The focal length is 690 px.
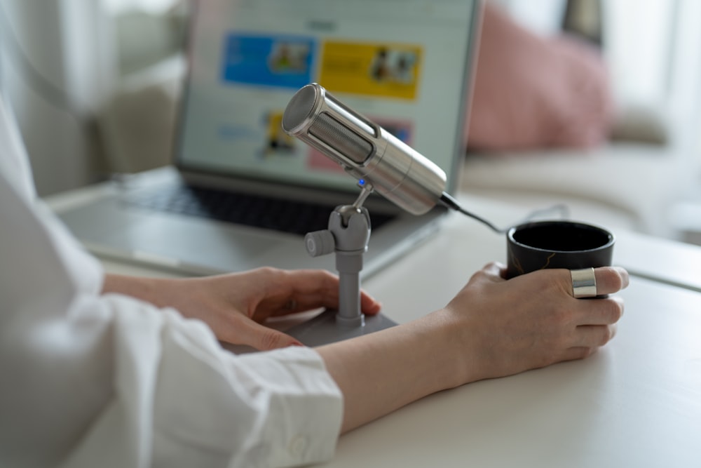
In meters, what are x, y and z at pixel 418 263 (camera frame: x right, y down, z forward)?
(0.08, 0.03, 0.80)

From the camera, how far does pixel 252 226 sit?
2.96 ft

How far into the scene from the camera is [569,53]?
210 centimetres

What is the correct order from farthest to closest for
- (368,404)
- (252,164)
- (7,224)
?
(252,164) > (368,404) > (7,224)

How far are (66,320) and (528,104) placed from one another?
1.73m

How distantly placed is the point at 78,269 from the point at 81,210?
0.62 m

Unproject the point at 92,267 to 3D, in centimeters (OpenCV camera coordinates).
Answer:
(-15, 2, 40)

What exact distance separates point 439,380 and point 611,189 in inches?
46.6

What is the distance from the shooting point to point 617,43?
2.84m

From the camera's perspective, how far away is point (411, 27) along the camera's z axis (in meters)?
0.96

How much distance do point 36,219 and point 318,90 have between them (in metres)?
0.23

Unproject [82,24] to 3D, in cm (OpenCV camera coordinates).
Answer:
(-64, -50, 163)

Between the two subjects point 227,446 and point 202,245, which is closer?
point 227,446

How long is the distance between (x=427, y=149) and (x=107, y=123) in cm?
103

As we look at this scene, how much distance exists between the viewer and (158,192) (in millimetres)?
1037

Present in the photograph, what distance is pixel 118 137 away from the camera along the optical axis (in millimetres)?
1636

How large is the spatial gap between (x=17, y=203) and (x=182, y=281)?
27 cm

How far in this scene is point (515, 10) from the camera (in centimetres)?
283

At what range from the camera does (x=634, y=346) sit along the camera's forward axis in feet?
1.97

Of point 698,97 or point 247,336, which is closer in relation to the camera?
point 247,336

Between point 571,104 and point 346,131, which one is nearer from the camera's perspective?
point 346,131

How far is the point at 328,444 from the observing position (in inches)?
17.9

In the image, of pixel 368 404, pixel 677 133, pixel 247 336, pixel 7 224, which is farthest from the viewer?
pixel 677 133
